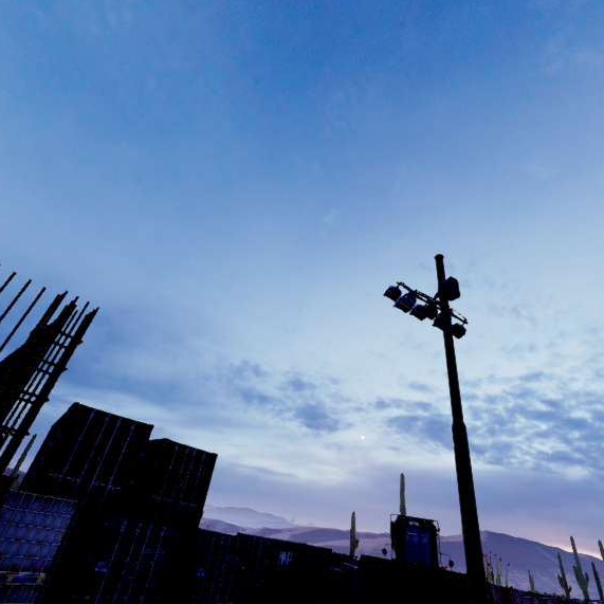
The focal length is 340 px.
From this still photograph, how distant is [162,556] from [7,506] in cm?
512

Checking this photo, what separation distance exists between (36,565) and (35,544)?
38 centimetres

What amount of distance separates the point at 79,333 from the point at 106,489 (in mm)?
6422

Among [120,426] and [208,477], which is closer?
[120,426]

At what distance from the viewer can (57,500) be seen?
23.4 feet

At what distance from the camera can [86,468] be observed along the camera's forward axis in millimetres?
9634

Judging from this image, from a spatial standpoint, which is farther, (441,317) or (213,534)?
(213,534)

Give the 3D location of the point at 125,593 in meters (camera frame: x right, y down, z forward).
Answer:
(-4.73, 7.86, 9.09)

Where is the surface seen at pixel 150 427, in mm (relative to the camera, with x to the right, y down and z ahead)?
(-4921, 4136, 11033)

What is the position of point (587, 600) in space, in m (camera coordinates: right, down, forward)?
(8.86, 9.26, 10.62)

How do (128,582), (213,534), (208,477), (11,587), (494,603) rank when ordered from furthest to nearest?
1. (494,603)
2. (208,477)
3. (213,534)
4. (128,582)
5. (11,587)

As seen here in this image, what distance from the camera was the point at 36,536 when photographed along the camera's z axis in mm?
6720

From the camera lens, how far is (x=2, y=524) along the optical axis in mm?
6424

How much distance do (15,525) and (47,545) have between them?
77cm

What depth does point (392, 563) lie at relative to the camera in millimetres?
10328

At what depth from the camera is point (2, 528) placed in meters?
6.41

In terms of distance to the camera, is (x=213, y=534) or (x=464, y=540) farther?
(x=213, y=534)

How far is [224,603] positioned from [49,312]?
11696 millimetres

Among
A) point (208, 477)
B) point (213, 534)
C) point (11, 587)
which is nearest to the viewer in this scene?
point (11, 587)

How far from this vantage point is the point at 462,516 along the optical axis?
739 cm

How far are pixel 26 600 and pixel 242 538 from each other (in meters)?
7.72

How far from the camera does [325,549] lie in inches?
820

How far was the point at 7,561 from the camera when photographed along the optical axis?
6.34 m
